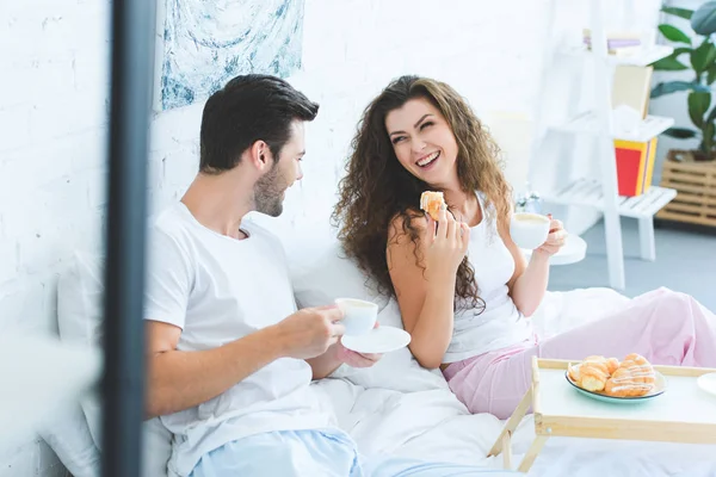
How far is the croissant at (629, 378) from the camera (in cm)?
186.9
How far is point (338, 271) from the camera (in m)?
2.207
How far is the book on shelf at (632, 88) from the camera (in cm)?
435.5
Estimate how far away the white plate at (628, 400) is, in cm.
186.3
